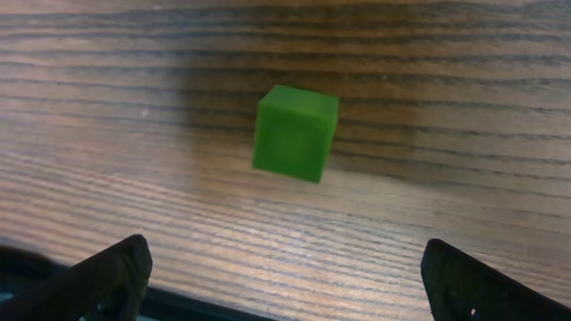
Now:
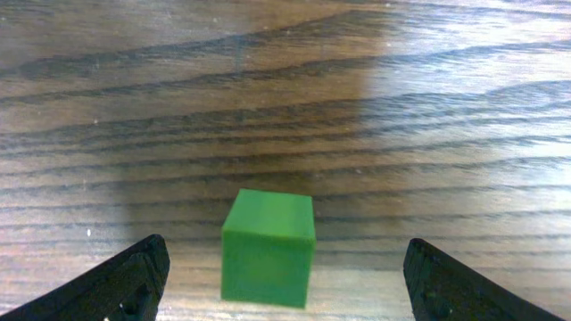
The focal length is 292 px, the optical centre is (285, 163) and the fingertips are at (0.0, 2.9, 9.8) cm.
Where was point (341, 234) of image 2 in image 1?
[359, 137]
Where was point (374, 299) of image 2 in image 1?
[381, 203]
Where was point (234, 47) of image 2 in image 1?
out of view
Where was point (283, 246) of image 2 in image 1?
[307, 124]
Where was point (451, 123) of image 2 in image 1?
[481, 36]
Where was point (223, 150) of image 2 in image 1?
[265, 45]
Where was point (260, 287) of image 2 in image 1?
[285, 161]
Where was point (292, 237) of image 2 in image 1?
[316, 116]
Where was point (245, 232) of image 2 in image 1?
[278, 107]
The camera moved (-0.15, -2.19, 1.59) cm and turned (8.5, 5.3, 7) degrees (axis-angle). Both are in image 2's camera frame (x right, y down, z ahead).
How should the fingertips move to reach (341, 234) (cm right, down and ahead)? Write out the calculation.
In image 1: (359, 137)
Lens distortion: small
Without the rotation = (359, 137) rotated by (-8.5, -5.3, -7) degrees = (330, 173)
Shift in y = 173 − 234 = -61 px
Pixels from centre = 173 − 163 = 10 px
Depth = (focal length × move down − pixels from centre × move ahead) ÷ shift = (292 × (-2.19) − 10 × 1.59) ÷ (-61) = (-639.48 − 15.9) ÷ (-61) = -655.38 ÷ (-61) = 10.7 cm
Right of the camera = (x − centre x) × depth ÷ focal length = (341 − 285) × 10.7 ÷ 292 = 2.1 cm
Down from the camera = (y − centre y) × depth ÷ focal length = (234 − 163) × 10.7 ÷ 292 = 2.6 cm
Offset = (right, down, depth) − fingertips = (2.1, 2.6, 10.7) − (0.0, 2.9, 9.8) = (2.1, -0.3, 0.9) cm
Between the fingers? maybe
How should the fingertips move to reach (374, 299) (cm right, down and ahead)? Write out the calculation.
In image 1: (381, 203)
Lens distortion: small
Without the rotation = (381, 203) rotated by (-8.5, -5.3, -7) degrees = (361, 236)
Shift in y = 236 − 299 = -63 px
Pixels from centre = 236 − 163 = 73 px
Depth = (focal length × move down − pixels from centre × move ahead) ÷ shift = (292 × (-2.19) − 73 × 1.59) ÷ (-63) = (-639.48 − 116.07) ÷ (-63) = -755.55 ÷ (-63) = 12.0 cm
Right of the camera = (x − centre x) × depth ÷ focal length = (374 − 285) × 12.0 ÷ 292 = 3.7 cm
Down from the camera = (y − centre y) × depth ÷ focal length = (299 − 163) × 12.0 ÷ 292 = 5.6 cm
Offset = (right, down, depth) − fingertips = (3.7, 5.6, 12.0) − (0.0, 2.9, 9.8) = (3.7, 2.7, 2.2) cm
Between the fingers? no
